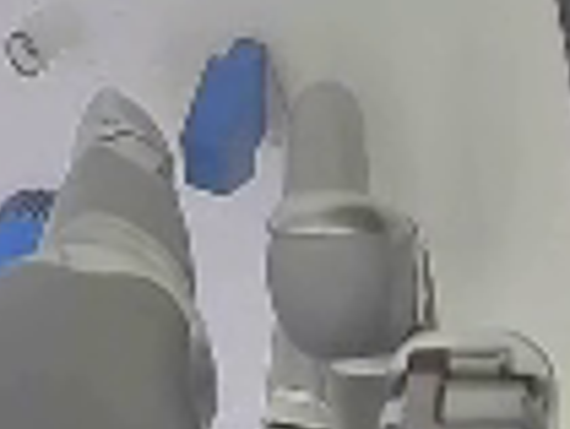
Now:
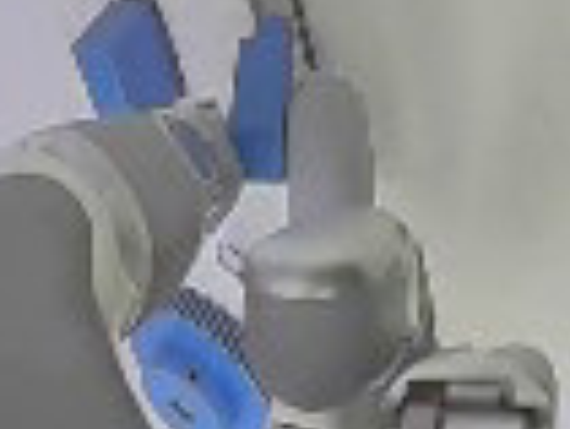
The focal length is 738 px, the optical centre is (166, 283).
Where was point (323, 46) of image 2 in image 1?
out of view
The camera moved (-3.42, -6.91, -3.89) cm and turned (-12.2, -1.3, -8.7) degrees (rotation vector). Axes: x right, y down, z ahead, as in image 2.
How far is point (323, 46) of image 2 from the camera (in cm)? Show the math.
Same point in image 1: out of view, so can't triangulate
Depth by eye ≈ 13.4 cm
